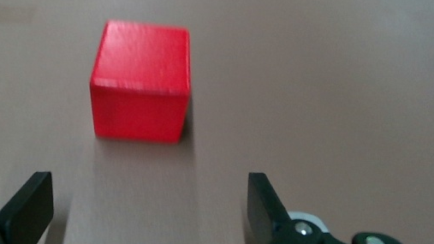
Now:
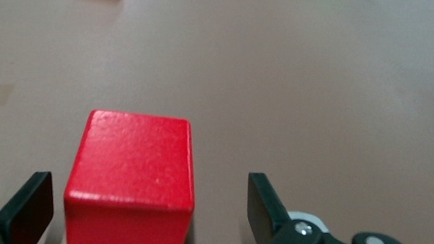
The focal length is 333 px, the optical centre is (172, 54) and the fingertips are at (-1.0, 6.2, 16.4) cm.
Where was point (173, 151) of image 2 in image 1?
[174, 53]
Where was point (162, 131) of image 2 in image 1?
[165, 38]
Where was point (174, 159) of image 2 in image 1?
[175, 59]
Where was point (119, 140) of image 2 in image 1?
[130, 45]
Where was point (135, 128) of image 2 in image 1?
[144, 36]
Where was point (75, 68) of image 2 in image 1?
out of view
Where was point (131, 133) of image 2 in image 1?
[140, 39]
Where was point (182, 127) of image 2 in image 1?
[182, 36]
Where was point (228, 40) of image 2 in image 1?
out of view
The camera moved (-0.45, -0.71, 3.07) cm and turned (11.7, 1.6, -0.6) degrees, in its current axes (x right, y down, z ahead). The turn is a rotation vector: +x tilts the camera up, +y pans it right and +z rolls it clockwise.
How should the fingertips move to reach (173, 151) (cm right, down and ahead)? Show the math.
Match in image 1: (174, 53)
Lens distortion: small
Without the rotation = (174, 53) rotated by (-11.7, -1.6, 0.6) degrees = (164, 122)
Shift in y = 122 - 151 = -29 px
Pixels from centre = 122 - 54 = 68 px
Depth = (focal length * move down - pixels from centre * move ahead) / shift = (333 * (-0.71) - 68 * 3.07) / (-29) = (-236.43 - 208.76) / (-29) = -445.19 / (-29) = 15.4 cm
Right of the camera = (x - centre x) * depth / focal length = (173 - 172) * 15.4 / 333 = 0.0 cm
Down from the camera = (y - centre y) * depth / focal length = (151 - 54) * 15.4 / 333 = 4.5 cm
From the fingertips = (right, down, depth) - fingertips = (0.0, 4.5, 15.4) - (-1.0, 6.2, 16.4) = (1.0, -1.7, -1.0) cm
If I closed now, would that point be between the fingertips? maybe
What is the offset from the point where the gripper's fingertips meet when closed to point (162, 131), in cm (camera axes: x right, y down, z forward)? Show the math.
Match in image 1: (165, 38)
Lens distortion: small
Without the rotation = (165, 38) rotated by (-11.7, -1.6, 0.6) degrees = (155, 106)
Shift in y = 106 - 131 = -25 px
Pixels from centre = 106 - 54 = 52 px
Depth = (focal length * move down - pixels from centre * move ahead) / shift = (333 * (-0.71) - 52 * 3.07) / (-25) = (-236.43 - 159.64) / (-25) = -396.07 / (-25) = 15.8 cm
Right of the camera = (x - centre x) * depth / focal length = (162 - 172) * 15.8 / 333 = -0.5 cm
Down from the camera = (y - centre y) * depth / focal length = (131 - 54) * 15.8 / 333 = 3.7 cm
From the fingertips = (right, down, depth) - fingertips = (-0.5, 3.7, 15.8) - (-1.0, 6.2, 16.4) = (0.5, -2.5, -0.6) cm
If I closed now, would that point be between the fingertips? no
